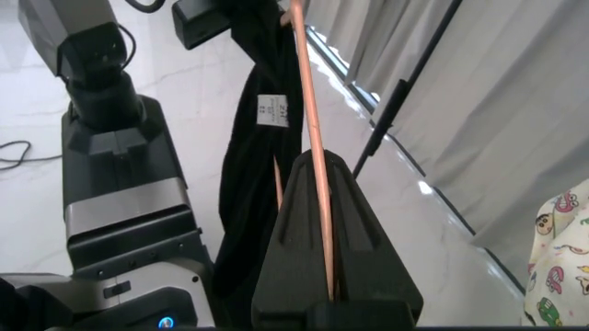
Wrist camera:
> The surface at [472, 271] and the surface at [519, 147]: distance, in feet? Digits only.
2.0
> The surface at [467, 22] and the surface at [459, 150]: distance, in feet? Digits only.
2.0
> The surface at [365, 122] and the surface at [227, 111]: distance, in feet? Digits only.
3.0
> Give the range difference of the surface at [365, 122] relative to the surface at [472, 271]. Answer in feet. Digits only.
2.1
> Need depth of the surface at [467, 22] from the camera. Answer in feet. Digits only.
4.7
